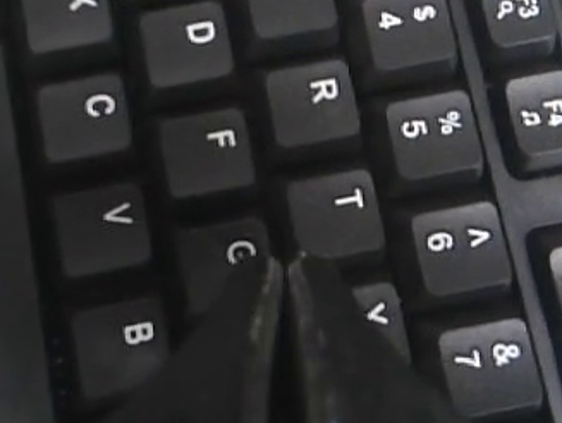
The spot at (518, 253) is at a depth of 14 centimetres.
